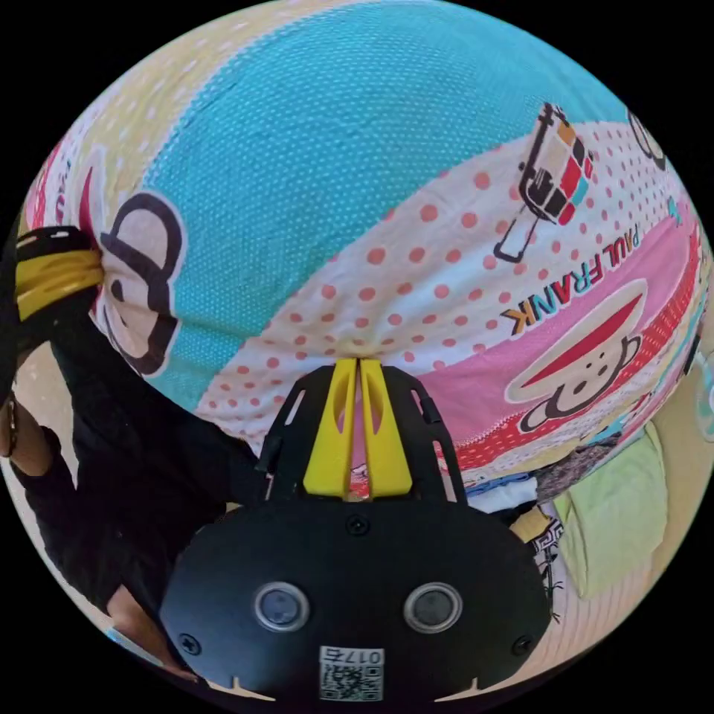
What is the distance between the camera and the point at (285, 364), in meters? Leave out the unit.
0.179
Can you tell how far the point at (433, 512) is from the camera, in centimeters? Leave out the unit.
4.6
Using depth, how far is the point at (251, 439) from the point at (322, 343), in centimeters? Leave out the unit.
16.0
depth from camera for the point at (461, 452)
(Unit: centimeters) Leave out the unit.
26.8
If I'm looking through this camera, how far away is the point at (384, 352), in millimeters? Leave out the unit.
180
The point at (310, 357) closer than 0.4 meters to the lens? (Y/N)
Y
